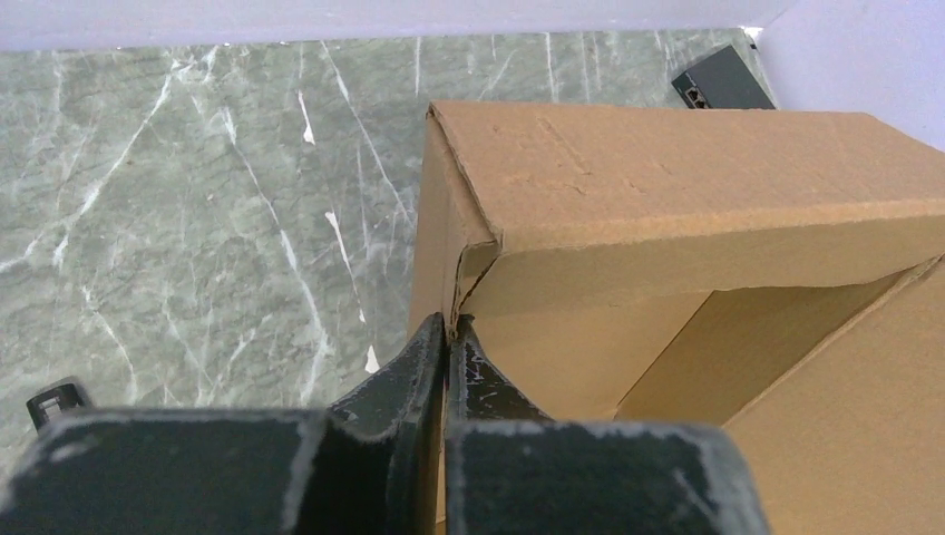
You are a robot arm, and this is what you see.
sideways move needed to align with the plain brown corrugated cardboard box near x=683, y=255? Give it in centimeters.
right 6.2
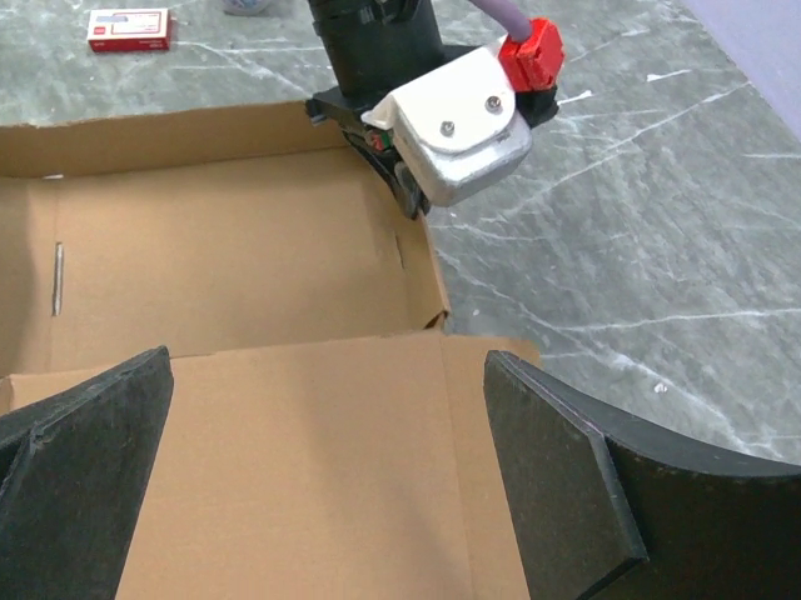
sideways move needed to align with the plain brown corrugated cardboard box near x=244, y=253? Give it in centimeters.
left 7.4
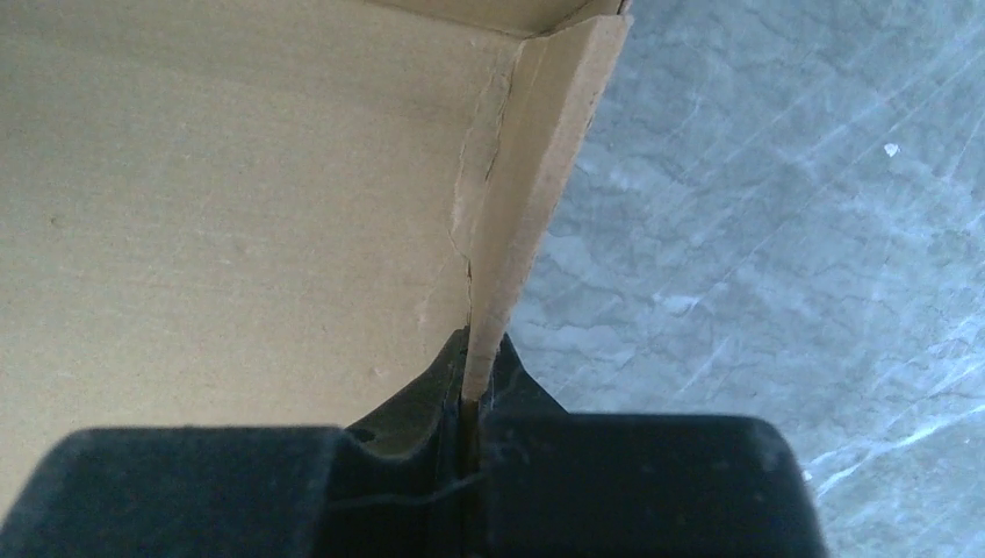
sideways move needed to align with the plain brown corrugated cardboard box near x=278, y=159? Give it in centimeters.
left 5.1
